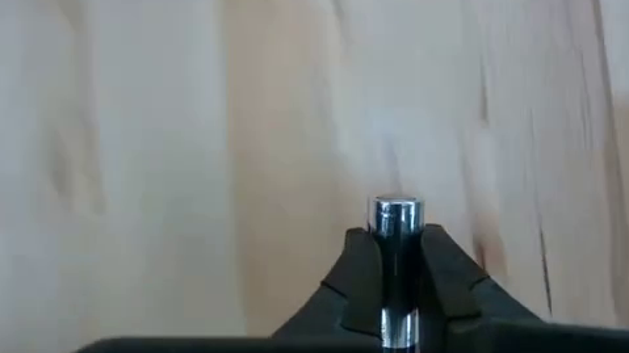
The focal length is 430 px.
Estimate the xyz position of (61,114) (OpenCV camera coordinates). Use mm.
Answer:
(-81, -20, 140)

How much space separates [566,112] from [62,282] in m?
0.17

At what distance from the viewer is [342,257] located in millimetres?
88

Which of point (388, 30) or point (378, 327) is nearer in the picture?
point (378, 327)

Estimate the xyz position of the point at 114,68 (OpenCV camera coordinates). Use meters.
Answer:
(-0.064, -0.035, 0.140)

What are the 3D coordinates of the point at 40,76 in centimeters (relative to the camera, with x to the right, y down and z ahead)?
(-8.7, -3.2, 14.0)

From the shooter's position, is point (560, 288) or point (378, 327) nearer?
point (378, 327)

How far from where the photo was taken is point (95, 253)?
0.14m

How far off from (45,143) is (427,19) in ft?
0.43

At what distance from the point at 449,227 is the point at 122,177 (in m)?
0.11

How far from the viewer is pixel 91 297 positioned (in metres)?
0.14

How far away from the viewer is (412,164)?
138 mm

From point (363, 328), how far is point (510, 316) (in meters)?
0.02

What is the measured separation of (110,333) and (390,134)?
0.356 feet

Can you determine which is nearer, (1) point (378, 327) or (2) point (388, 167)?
(1) point (378, 327)

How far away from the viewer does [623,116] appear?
0.14m

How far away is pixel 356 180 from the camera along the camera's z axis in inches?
5.43

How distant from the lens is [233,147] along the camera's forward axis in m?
0.14

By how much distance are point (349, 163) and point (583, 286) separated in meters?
0.09

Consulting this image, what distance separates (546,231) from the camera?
0.14m

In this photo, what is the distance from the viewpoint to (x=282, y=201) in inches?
5.42
